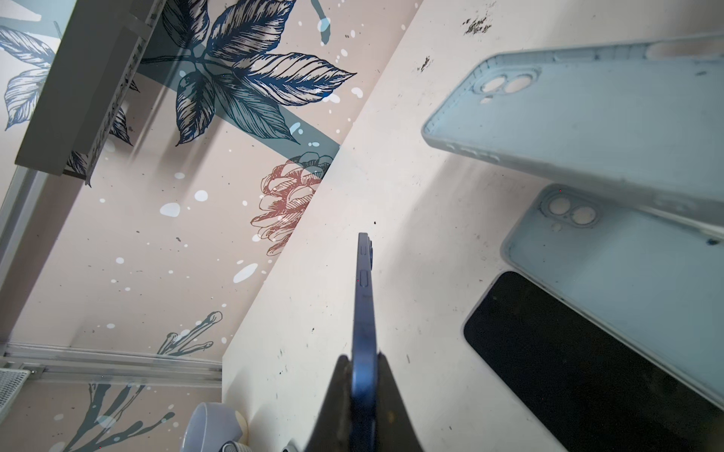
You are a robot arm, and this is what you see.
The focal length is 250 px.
Quick one: depth of the point at <500, 288>?
a. 41.5 cm b. 11.0 cm c. 80.6 cm d. 21.3 cm
d. 21.3 cm
What's the distance to the point at <327, 278> from the camera position?
a. 124.2 cm b. 73.1 cm c. 43.0 cm d. 211.1 cm
c. 43.0 cm
does the point at <180, 227> sit closer to the lens than the point at <333, 431> does
a. No b. Yes
a. No
Need depth of the point at <600, 263> from the camera.
a. 17.9 cm b. 38.3 cm c. 8.3 cm d. 82.1 cm
a. 17.9 cm
Of the point at <614, 37> and the point at <123, 258>, which lies nearer to the camera?
a. the point at <123, 258> b. the point at <614, 37>
b. the point at <614, 37>
